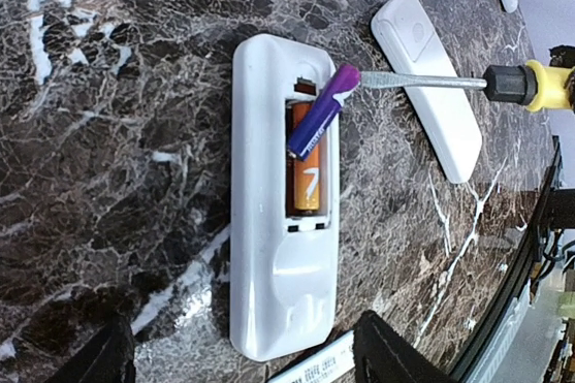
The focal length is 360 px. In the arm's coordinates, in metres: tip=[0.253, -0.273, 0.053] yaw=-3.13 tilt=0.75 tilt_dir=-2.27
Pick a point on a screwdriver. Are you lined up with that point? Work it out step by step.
Screwdriver: at (536, 87)
Going straight down, the gripper lands at: (189, 298)
Offset right in the picture: about 0.089 m
Offset up in the picture: about 0.073 m
Picture right, in the arm's axes = (cos(yaw), sin(yaw)) = (cos(-3.13), sin(-3.13)) = (-1.000, -0.012)
Picture up, in the arm's axes = (-sin(yaw), cos(yaw)) = (0.012, -1.000)
Move = offset right * picture right + offset up * picture up = 0.089 * (-1.000, -0.012) + 0.073 * (0.012, -1.000) = (-0.088, -0.074) m
Goal = tip + move = (0.253, -0.273) + (-0.088, -0.074) = (0.165, -0.347) m
Distance to move = sqrt((-0.088)^2 + (-0.074)^2) = 0.115 m
Lined up (within 0.02 m)? 0.115 >= 0.02, so no
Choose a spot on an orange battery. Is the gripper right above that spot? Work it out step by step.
Orange battery: at (306, 170)
Going straight down, the gripper lands at: (189, 298)
Offset right in the picture: about 0.043 m
Offset up in the picture: about 0.049 m
Picture right, in the arm's axes = (cos(yaw), sin(yaw)) = (cos(-3.13), sin(-3.13)) = (-1.000, -0.012)
Picture up, in the arm's axes = (-sin(yaw), cos(yaw)) = (0.012, -1.000)
Move = offset right * picture right + offset up * picture up = 0.043 * (-1.000, -0.012) + 0.049 * (0.012, -1.000) = (-0.042, -0.050) m
Goal = tip + move = (0.253, -0.273) + (-0.042, -0.050) = (0.211, -0.323) m
Distance to move = sqrt((-0.042)^2 + (-0.050)^2) = 0.065 m
Lined up (within 0.02 m)? 0.065 >= 0.02, so no
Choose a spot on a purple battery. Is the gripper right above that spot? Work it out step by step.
Purple battery: at (345, 80)
Going straight down, the gripper lands at: (189, 298)
Offset right in the picture: about 0.051 m
Offset up in the picture: about 0.083 m
Picture right, in the arm's axes = (cos(yaw), sin(yaw)) = (cos(-3.13), sin(-3.13)) = (-1.000, -0.012)
Picture up, in the arm's axes = (-sin(yaw), cos(yaw)) = (0.012, -1.000)
Move = offset right * picture right + offset up * picture up = 0.051 * (-1.000, -0.012) + 0.083 * (0.012, -1.000) = (-0.050, -0.084) m
Goal = tip + move = (0.253, -0.273) + (-0.050, -0.084) = (0.203, -0.357) m
Distance to move = sqrt((-0.050)^2 + (-0.084)^2) = 0.098 m
Lined up (within 0.02 m)? 0.098 >= 0.02, so no
